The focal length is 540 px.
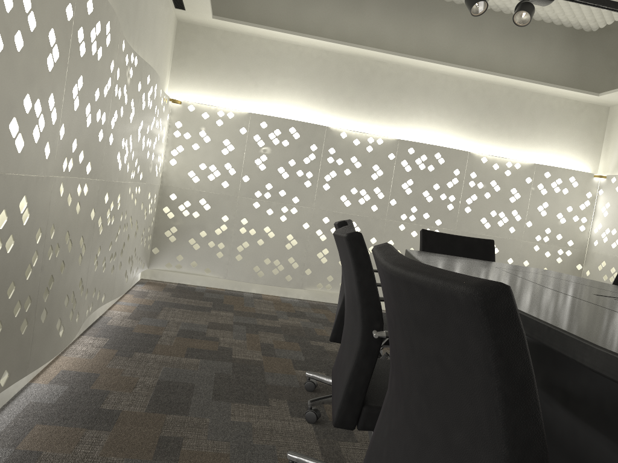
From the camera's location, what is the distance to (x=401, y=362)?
0.77 metres

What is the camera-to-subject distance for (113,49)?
2.16m

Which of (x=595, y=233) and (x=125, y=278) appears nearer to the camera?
(x=125, y=278)

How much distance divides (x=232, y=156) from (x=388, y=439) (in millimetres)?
3473

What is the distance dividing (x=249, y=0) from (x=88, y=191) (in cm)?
262

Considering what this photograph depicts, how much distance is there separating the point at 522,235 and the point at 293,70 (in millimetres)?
2332

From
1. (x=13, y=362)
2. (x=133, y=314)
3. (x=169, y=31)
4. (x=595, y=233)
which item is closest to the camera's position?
(x=13, y=362)

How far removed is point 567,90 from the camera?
14.2 ft

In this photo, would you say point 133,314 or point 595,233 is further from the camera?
point 595,233

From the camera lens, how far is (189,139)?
4.06m

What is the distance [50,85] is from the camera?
1.55m

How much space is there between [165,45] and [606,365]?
3626mm

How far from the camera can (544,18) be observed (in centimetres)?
415

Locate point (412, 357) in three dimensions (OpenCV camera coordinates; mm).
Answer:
(136, 166, 705)

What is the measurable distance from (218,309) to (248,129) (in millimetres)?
1423

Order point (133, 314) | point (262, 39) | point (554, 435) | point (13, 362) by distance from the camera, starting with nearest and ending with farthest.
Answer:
point (554, 435)
point (13, 362)
point (133, 314)
point (262, 39)

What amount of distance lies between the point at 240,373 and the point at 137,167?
146 cm

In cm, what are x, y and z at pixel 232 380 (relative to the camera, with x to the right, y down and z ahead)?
(-33, 64, 229)

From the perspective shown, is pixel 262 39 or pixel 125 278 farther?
pixel 262 39

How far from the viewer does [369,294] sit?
46.7 inches

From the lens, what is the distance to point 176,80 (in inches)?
163

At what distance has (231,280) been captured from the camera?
418cm

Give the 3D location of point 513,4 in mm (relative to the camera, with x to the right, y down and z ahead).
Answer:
(1530, -1702, 4010)
